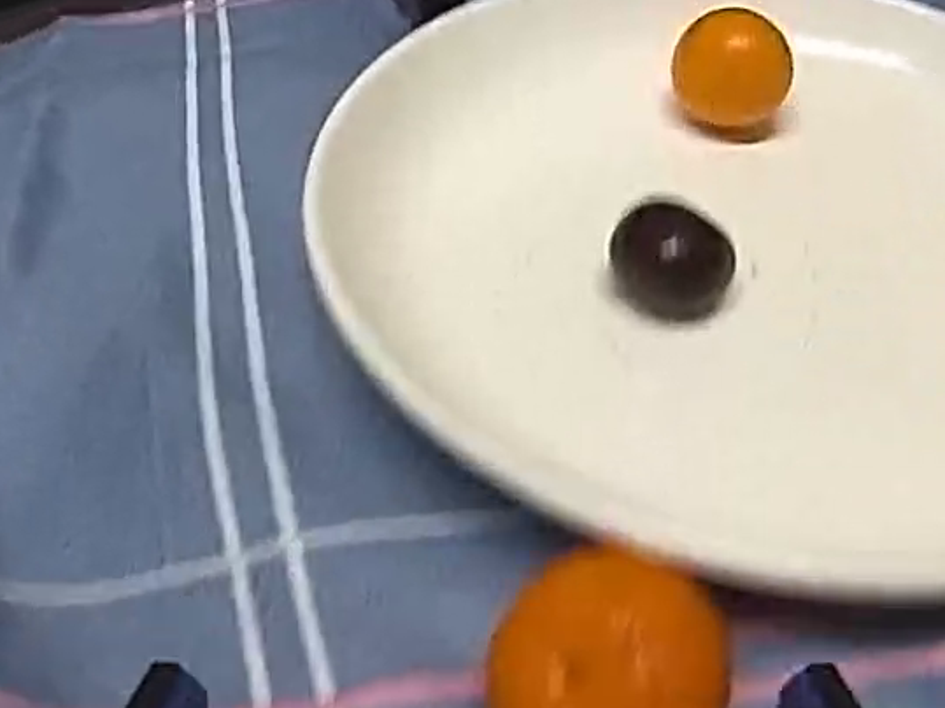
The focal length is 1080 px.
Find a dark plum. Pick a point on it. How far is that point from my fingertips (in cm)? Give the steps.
Where the fingertips would meet: at (483, 680), depth ≈ 13.1 cm
Dark plum: at (668, 263), depth ≈ 25.7 cm
Forward = object depth − fingertip depth = 25.7 − 13.1 = 12.6 cm
Right of the fingertips ≈ 4.5 cm
Down from the fingertips ≈ -6.8 cm
Total distance = √(forward² + right² + down²) = √(12.6² + 4.5² + (-6.8)²) = 15.0 cm
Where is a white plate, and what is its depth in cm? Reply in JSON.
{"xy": [928, 377], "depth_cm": 25.9}
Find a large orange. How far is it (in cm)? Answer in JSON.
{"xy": [607, 675], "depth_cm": 17.7}
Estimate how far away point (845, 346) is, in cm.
26.7
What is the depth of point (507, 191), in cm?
30.6
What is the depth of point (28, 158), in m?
0.333
